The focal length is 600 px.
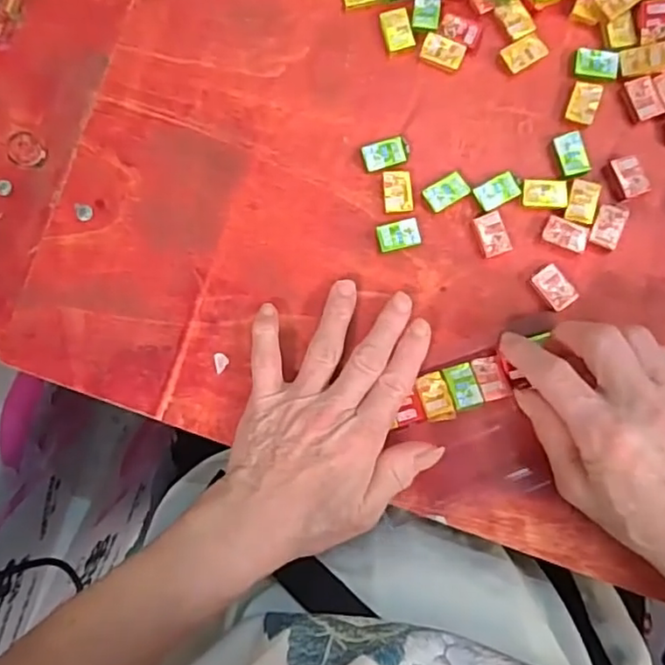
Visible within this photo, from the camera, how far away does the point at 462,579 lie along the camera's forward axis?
36.8 cm

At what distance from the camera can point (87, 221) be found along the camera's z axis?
1.235ft

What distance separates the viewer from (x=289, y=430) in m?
0.335

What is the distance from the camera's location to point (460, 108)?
1.250ft

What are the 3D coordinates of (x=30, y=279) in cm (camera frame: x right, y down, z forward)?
(-19.5, -3.5, 37.4)

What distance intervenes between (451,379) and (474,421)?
0.029 meters

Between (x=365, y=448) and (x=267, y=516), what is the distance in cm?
6.4

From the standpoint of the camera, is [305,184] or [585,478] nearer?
[585,478]

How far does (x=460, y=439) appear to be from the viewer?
1.200 ft

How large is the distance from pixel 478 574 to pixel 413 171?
248 millimetres

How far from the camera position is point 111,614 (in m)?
0.309

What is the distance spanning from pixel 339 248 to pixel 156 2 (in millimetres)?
208

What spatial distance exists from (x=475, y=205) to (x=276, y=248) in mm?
126

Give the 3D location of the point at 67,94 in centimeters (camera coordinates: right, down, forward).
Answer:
(-17.7, -15.9, 38.3)

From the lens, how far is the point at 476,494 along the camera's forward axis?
0.367 m

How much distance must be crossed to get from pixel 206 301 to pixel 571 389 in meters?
0.213

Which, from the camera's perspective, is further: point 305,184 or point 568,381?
point 305,184

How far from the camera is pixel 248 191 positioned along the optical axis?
37.8cm

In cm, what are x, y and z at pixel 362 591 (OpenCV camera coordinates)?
(1.6, 14.9, 35.7)

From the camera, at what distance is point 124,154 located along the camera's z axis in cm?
37.9

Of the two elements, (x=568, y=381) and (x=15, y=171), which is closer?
(x=568, y=381)
